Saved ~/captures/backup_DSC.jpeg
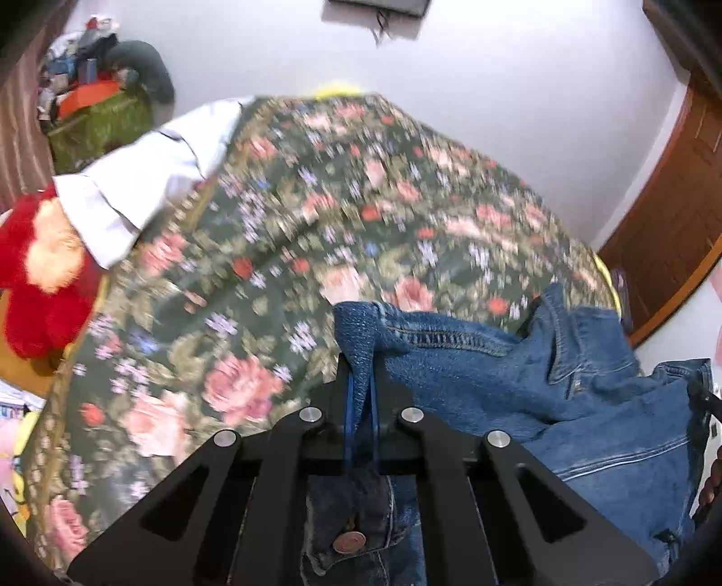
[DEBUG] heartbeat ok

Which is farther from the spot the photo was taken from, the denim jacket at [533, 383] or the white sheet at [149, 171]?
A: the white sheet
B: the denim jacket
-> A: the white sheet
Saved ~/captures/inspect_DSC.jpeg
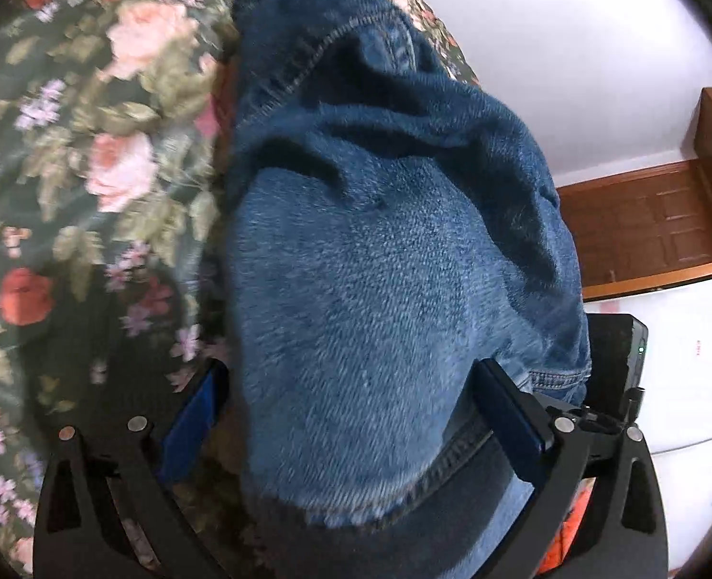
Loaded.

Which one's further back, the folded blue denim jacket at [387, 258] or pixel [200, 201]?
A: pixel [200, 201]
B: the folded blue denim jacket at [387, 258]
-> A: pixel [200, 201]
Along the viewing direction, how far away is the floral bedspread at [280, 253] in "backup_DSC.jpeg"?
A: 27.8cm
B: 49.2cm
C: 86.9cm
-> A: 27.8cm
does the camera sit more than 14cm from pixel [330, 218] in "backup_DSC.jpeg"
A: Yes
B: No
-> A: Yes
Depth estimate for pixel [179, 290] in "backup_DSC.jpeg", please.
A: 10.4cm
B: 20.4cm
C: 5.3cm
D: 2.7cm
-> B: 20.4cm
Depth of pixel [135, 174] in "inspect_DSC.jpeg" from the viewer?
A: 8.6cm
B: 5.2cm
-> A: 8.6cm
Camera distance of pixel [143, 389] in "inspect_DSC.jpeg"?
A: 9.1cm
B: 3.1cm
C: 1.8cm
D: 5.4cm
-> A: 9.1cm
